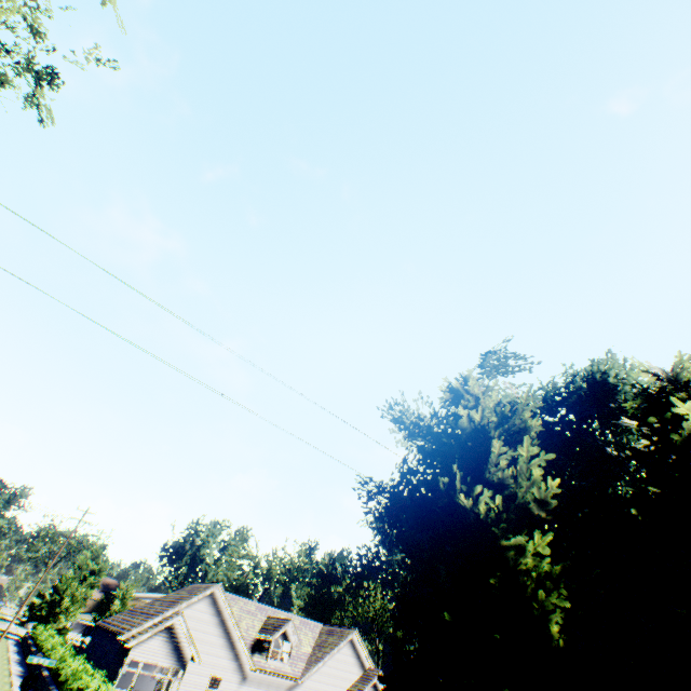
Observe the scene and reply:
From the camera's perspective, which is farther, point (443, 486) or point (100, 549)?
point (100, 549)

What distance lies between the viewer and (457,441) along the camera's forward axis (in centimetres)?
839

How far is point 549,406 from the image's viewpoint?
11.5 meters

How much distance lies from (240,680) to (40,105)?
38.1m

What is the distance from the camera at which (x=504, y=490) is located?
7.39 m

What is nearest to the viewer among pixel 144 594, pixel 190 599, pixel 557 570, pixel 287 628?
pixel 557 570

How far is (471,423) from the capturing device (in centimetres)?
775

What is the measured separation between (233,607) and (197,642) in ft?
20.0

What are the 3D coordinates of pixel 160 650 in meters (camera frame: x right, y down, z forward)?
(-12.68, 20.88, 23.66)

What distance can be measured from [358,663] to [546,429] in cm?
3560

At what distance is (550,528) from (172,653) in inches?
1097

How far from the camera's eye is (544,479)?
9570 millimetres

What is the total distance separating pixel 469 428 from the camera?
773cm

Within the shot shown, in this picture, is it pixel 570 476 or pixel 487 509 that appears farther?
pixel 570 476

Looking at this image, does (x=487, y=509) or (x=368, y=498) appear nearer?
(x=487, y=509)

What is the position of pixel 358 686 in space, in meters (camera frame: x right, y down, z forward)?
(1.21, 30.56, 31.00)

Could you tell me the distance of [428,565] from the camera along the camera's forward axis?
6.72 metres

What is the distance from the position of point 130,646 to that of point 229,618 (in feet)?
24.9

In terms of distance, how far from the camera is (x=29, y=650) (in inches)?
1239

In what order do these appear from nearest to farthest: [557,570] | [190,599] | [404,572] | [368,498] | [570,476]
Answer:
[557,570] → [570,476] → [368,498] → [404,572] → [190,599]

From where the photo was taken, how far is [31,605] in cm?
5909

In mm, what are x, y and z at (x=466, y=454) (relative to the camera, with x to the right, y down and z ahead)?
(2708, 2419, 7703)

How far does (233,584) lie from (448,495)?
9190cm
